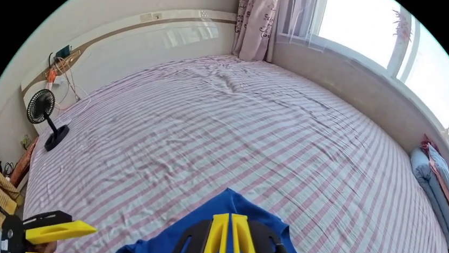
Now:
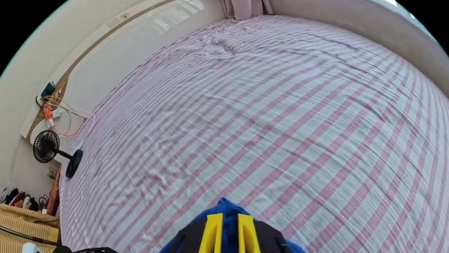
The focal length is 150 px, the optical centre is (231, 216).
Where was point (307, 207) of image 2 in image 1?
[281, 200]
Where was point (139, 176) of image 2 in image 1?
[143, 161]
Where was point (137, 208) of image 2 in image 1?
[138, 186]
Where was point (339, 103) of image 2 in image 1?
[304, 146]
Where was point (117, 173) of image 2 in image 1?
[116, 154]
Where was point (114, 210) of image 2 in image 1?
[109, 185]
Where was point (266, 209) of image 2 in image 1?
[255, 198]
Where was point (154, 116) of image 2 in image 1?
[162, 119]
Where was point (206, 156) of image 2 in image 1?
[211, 160]
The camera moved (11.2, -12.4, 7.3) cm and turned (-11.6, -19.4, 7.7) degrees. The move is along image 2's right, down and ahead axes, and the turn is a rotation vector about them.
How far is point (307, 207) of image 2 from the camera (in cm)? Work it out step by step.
Match in image 1: (281, 200)
Lens distortion: too large to triangulate
Estimated depth ≈ 23.1 cm
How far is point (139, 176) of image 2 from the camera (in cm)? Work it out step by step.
Match in image 1: (143, 161)
Lens distortion: too large to triangulate
Estimated depth ≈ 39.4 cm
